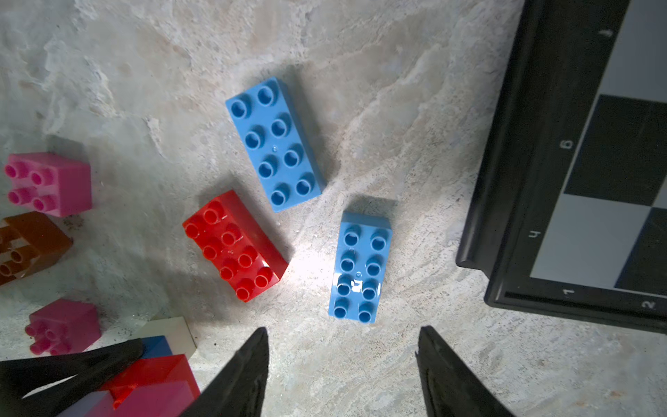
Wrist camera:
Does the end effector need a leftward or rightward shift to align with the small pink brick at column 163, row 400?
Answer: left
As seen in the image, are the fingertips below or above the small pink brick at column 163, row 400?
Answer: above
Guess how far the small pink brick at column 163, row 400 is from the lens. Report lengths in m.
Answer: 0.117
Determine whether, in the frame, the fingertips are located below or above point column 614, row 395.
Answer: above
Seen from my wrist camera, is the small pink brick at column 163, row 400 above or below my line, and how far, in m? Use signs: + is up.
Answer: -0.046
